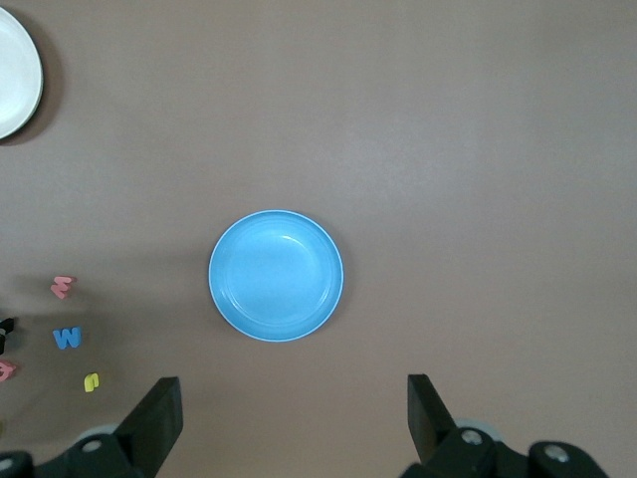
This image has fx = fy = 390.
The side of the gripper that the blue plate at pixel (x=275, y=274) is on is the left.
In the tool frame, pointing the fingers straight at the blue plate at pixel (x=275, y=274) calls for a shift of 5 cm left and 4 cm down.
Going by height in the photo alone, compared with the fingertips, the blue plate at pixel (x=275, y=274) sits higher.
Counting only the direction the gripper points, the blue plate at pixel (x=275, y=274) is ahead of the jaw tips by 42 cm.
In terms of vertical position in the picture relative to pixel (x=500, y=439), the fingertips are further up.
